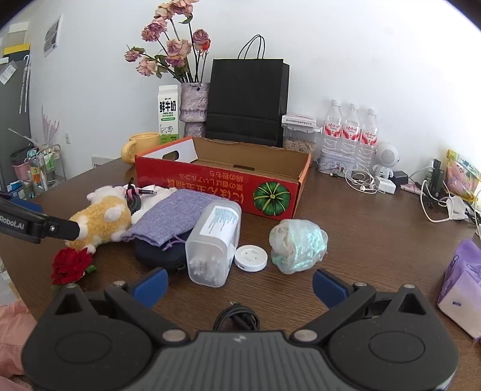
I'd like to know which is nearer the camera: the translucent plastic bottle @ 351,129 or the plastic bag @ 298,242. Reply in plain English.
The plastic bag sits closer.
I'm wondering how far the plastic bag @ 298,242 is from the translucent plastic bottle @ 351,129. Round it. Reply in plain English.
It comes to 22 inches.
